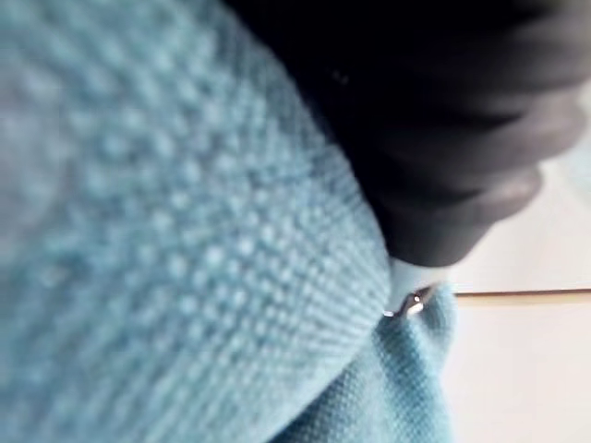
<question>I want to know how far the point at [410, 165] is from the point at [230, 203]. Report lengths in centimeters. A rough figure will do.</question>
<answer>Approximately 3 cm.</answer>
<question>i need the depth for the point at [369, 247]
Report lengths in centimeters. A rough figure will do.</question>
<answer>7 cm, roughly.</answer>
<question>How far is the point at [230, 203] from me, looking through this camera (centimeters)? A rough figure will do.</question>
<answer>About 5 cm from the camera.</answer>
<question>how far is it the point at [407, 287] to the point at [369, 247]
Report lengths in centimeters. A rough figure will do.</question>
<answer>Close to 3 cm.</answer>
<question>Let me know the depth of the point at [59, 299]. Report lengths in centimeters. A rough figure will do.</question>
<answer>4 cm, roughly.</answer>
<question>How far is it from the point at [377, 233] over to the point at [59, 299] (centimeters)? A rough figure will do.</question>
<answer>Roughly 7 cm.</answer>
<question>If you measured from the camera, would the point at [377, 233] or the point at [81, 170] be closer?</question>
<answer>The point at [81, 170] is in front.</answer>
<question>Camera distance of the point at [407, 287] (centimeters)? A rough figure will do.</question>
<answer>9 cm or so.</answer>
